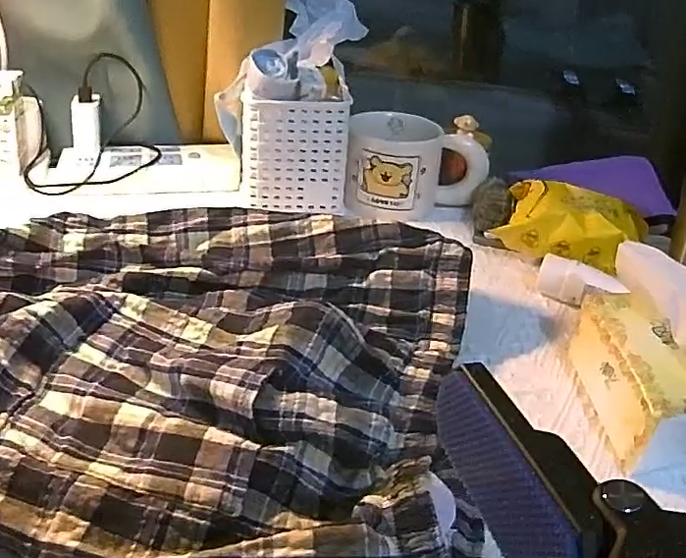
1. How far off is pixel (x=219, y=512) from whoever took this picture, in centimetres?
25.1 cm
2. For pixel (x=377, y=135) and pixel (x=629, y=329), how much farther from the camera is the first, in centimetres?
25.8 cm
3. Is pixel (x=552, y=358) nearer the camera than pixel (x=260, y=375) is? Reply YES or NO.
NO
